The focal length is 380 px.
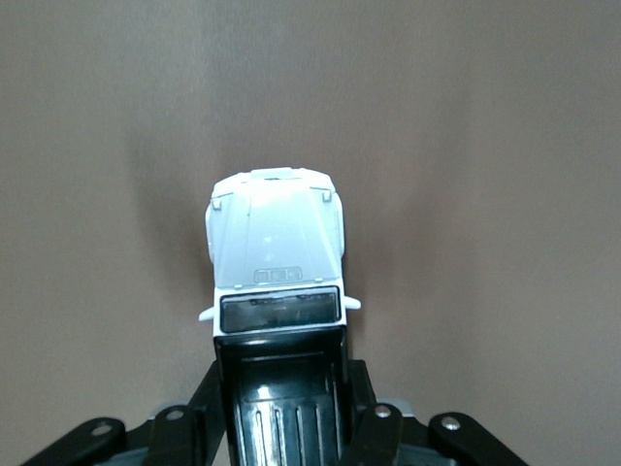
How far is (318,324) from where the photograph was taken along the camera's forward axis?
12.5 cm

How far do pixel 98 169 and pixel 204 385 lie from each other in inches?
3.70

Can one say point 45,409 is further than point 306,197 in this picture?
Yes

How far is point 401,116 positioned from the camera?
0.157m

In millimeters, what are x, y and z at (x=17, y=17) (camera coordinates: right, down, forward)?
(-108, -80, 138)

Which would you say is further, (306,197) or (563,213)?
(563,213)

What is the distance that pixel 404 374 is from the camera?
178 millimetres

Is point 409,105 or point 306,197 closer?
point 306,197

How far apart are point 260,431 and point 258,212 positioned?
73 millimetres

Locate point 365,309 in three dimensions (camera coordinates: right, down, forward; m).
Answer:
(0.023, 0.033, 0.170)

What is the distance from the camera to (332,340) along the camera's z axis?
12.6cm

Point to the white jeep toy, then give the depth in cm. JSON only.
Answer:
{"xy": [277, 282], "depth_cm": 12.8}

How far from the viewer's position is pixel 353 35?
15.0 centimetres

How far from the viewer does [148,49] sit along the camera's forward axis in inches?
5.65

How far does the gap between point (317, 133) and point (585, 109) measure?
12.0 cm

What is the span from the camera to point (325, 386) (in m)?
0.126

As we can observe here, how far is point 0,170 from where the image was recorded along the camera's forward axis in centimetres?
14.5

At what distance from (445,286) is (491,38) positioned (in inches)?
4.25
